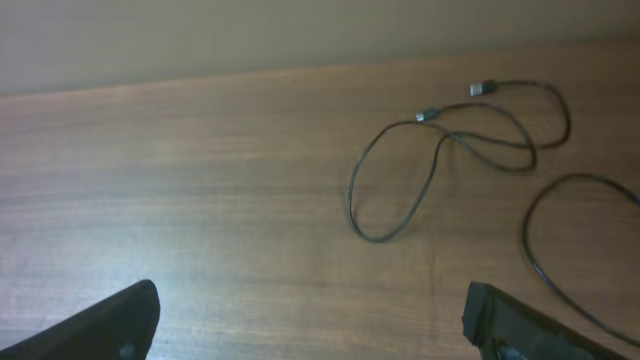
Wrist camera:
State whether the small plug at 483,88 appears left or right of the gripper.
right
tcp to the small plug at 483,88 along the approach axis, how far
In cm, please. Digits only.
35.3
